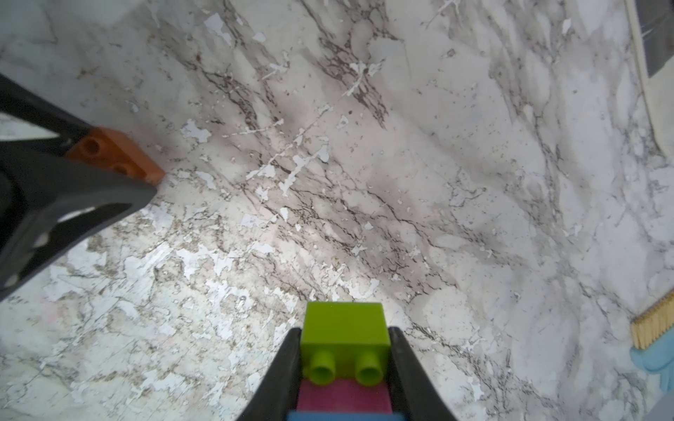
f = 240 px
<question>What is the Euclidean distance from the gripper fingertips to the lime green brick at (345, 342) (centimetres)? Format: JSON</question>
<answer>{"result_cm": 1.8}</answer>
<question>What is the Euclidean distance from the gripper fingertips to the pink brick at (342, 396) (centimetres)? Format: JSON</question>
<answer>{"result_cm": 1.8}</answer>
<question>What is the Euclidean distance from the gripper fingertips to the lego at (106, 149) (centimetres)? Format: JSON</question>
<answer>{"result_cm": 14.2}</answer>
